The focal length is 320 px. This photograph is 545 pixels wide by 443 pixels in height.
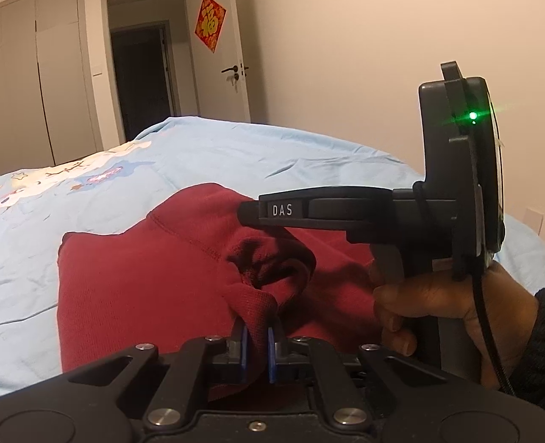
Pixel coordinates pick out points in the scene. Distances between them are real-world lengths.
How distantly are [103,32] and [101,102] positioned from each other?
712mm

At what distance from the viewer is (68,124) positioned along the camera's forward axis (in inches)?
92.10

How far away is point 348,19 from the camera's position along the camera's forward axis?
63.31 inches

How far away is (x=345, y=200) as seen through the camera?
14.9 centimetres

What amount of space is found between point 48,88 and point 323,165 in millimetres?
2841

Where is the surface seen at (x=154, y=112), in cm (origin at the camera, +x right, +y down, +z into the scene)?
(-166.0, -158.6, 413.4)

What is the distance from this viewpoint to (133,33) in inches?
139.85

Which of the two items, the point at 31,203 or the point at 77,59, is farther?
the point at 77,59

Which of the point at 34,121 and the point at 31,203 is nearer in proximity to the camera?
the point at 31,203

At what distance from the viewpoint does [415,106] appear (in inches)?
57.43

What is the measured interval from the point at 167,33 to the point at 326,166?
4201 millimetres

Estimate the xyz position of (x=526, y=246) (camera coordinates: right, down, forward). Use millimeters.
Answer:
(321, 22, 304)

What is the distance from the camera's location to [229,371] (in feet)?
0.305

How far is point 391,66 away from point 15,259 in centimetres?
177.9

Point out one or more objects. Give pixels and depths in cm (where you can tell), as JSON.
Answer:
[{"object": "white door", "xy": [237, 80], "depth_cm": 225.1}, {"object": "dark red garment", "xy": [136, 279]}, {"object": "light blue bedspread", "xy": [0, 245], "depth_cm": 44.3}]

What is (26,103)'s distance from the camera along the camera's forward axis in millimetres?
2065

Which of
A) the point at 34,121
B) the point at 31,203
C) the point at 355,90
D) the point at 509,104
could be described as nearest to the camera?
the point at 31,203

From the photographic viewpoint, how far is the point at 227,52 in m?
2.250
